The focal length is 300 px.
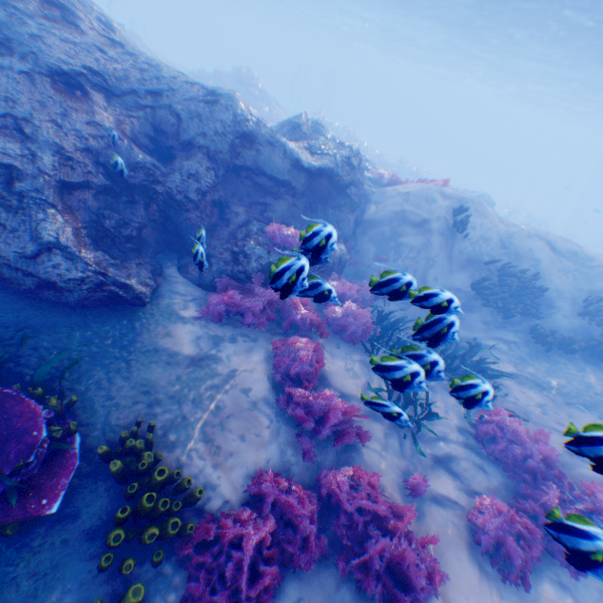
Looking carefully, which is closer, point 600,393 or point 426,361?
point 426,361

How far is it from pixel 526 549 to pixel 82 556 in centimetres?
636

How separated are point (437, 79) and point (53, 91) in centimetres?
6922

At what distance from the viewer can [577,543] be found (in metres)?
2.99

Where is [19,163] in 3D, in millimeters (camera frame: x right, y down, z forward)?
(-4547, -2234, 4910)

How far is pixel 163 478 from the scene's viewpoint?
353 centimetres

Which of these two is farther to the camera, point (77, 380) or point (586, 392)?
point (586, 392)

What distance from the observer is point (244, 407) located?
16.9 feet

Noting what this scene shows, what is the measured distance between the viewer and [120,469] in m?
3.59

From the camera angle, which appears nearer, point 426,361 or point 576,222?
point 426,361

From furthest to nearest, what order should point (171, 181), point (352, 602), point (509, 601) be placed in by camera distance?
point (171, 181)
point (509, 601)
point (352, 602)

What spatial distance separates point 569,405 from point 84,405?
10980mm

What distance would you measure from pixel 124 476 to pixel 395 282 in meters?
4.17

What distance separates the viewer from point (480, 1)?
2051 centimetres

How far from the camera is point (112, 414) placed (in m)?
4.31

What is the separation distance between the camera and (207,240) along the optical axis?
725 centimetres

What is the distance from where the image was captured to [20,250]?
4688 mm

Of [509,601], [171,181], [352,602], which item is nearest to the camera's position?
[352,602]

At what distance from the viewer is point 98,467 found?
12.7 feet

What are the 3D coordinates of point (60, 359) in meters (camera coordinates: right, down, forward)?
(-3.50, 0.83, 4.42)

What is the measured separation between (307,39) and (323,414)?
82.9m

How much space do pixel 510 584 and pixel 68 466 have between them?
6515 millimetres

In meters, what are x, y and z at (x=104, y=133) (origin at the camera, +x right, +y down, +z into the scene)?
(-3.91, -3.32, 6.03)
